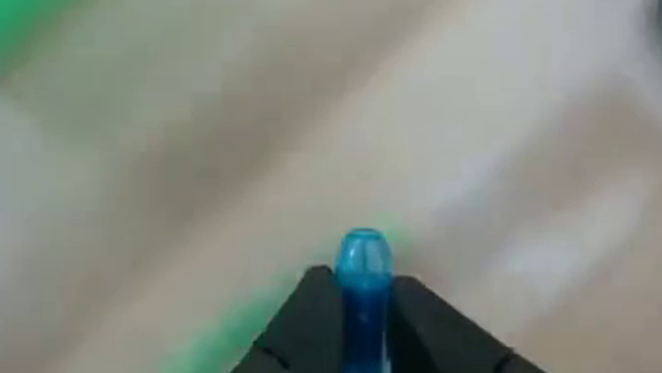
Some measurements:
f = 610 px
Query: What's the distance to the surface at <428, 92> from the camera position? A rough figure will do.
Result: The distance from the camera to the surface at <428, 92> is 0.20 m.
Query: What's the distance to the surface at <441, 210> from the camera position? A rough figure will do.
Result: The distance from the camera to the surface at <441, 210> is 0.19 m.
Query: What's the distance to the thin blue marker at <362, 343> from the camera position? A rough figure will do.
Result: The distance from the camera to the thin blue marker at <362, 343> is 0.09 m.
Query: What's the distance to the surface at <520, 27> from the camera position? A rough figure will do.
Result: The distance from the camera to the surface at <520, 27> is 0.20 m.
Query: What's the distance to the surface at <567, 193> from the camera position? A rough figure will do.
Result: The distance from the camera to the surface at <567, 193> is 0.19 m.
